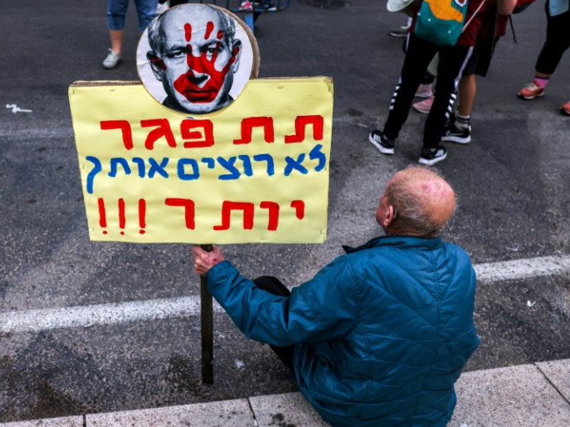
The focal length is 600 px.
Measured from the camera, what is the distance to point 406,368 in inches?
80.8

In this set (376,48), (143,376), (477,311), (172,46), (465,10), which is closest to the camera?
(172,46)

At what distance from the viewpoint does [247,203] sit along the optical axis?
7.12 feet

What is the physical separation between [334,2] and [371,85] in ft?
11.6

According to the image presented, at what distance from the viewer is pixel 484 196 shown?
4.34 meters

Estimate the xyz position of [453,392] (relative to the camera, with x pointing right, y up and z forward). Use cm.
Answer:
(66, -70, 234)

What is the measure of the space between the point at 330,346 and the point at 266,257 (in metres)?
1.38

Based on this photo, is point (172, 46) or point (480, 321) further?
point (480, 321)

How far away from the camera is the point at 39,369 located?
2.69 metres

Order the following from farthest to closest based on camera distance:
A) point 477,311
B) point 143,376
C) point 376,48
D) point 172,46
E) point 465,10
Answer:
point 376,48
point 465,10
point 477,311
point 143,376
point 172,46

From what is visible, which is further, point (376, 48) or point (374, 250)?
point (376, 48)

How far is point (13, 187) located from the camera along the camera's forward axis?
4.00m

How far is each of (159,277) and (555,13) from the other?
175 inches

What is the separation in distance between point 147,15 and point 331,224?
3.30 meters

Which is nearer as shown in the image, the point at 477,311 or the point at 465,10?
the point at 477,311

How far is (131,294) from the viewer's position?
319 centimetres

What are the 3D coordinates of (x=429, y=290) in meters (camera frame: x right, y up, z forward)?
(0.48, -0.26, 1.98)

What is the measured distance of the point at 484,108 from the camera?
580 centimetres

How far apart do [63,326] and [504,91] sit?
506 centimetres

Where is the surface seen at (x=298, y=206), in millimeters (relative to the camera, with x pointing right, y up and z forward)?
(48, 24, 2185)

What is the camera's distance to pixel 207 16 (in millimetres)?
1888

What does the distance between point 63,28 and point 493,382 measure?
6336 mm

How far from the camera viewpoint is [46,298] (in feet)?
10.2
